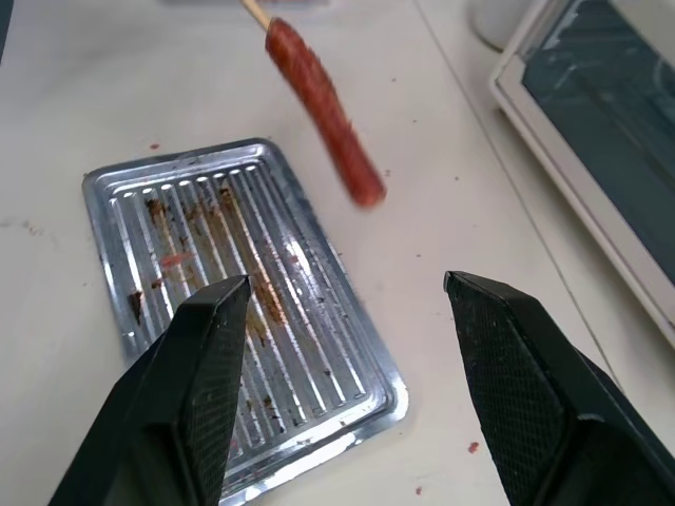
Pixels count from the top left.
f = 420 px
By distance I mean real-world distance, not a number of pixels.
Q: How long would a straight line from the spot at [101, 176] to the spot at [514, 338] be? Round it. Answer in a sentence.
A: The spot at [514, 338] lies at a distance from the spot at [101, 176] of about 27 centimeters.
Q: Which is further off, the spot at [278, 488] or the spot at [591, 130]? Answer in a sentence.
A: Comparing how far the spot at [278, 488] and the spot at [591, 130] are from the camera, the farther is the spot at [591, 130].
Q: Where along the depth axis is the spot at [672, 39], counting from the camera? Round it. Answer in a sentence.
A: Looking through the camera, the spot at [672, 39] is about 24 centimeters away.
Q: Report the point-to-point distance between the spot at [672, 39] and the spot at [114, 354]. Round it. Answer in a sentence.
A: The distance of the spot at [672, 39] from the spot at [114, 354] is about 36 centimeters.
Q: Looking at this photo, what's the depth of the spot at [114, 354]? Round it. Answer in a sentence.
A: Along the camera's viewing axis, the spot at [114, 354] is 22 centimeters out.
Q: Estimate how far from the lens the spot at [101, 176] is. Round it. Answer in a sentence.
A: Relative to the camera, the spot at [101, 176] sits at a depth of 27 centimeters.
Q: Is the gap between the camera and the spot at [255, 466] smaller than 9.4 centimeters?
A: No
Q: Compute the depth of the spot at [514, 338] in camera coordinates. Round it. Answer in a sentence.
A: The camera is separated from the spot at [514, 338] by 7 centimeters.
